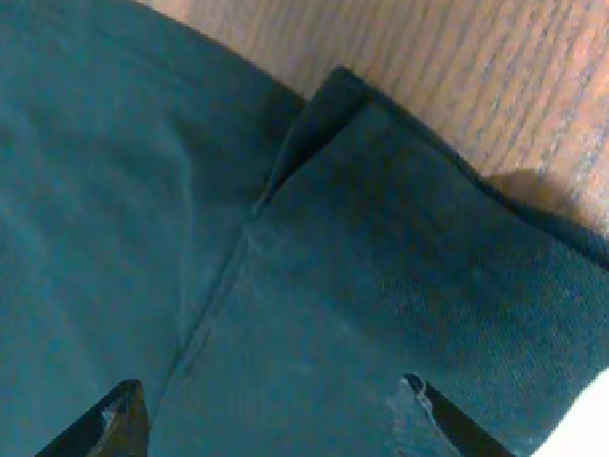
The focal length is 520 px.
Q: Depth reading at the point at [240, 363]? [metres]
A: 0.182
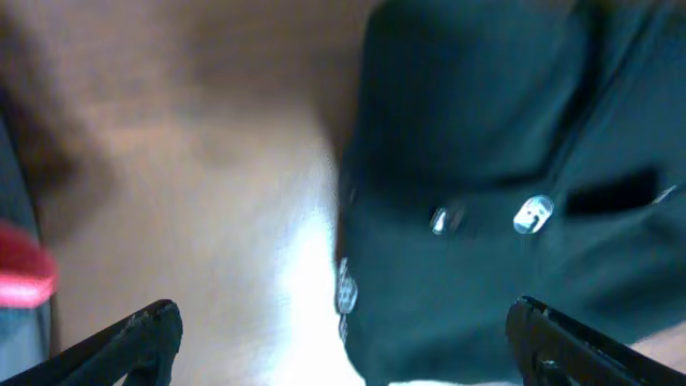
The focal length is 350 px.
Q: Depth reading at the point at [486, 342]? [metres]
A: 0.213
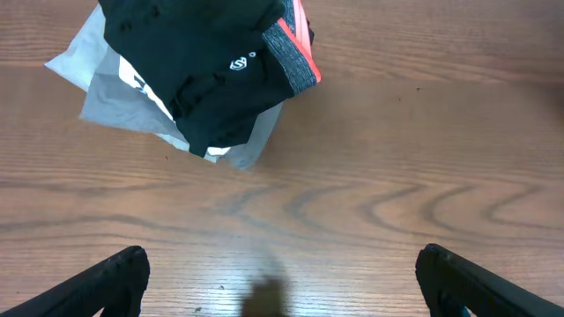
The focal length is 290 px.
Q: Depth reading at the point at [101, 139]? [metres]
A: 0.432
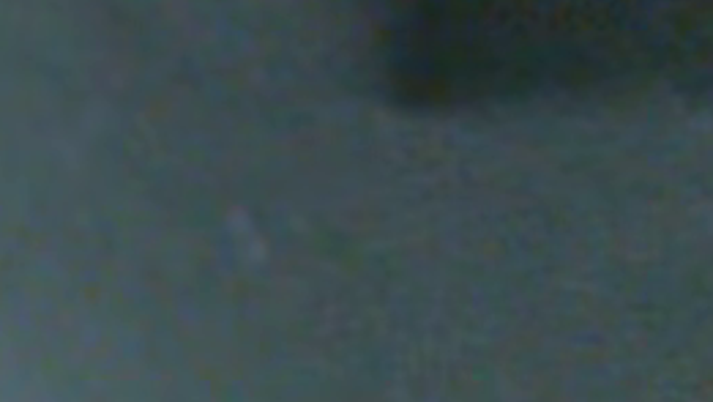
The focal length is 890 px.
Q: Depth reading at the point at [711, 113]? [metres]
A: 0.118
